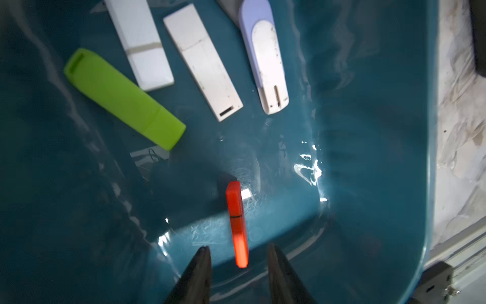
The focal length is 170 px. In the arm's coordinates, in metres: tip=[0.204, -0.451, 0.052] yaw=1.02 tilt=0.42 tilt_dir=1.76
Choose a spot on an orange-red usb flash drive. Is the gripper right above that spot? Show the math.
Orange-red usb flash drive: pixel (233, 190)
Going straight down, the gripper lands at: (232, 236)
Error right in the picture ≈ 0.001 m
Error up in the picture ≈ 0.029 m
Picture right, in the arm's axes = (cos(yaw), sin(yaw)) = (cos(1.02), sin(1.02)) = (0.523, 0.852)
Picture up, in the arm's axes = (-sin(yaw), cos(yaw)) = (-0.852, 0.523)
Move = error right · picture right + error up · picture up = 0.001 · (0.523, 0.852) + 0.029 · (-0.852, 0.523) = (-0.024, 0.016) m
Goal = tip + move = (0.204, -0.451) + (-0.024, 0.016) = (0.180, -0.435) m
Length of the move = √((-0.024)² + 0.016²) = 0.029 m
Lined up (within 0.02 m)? 0.029 ≥ 0.02, so no
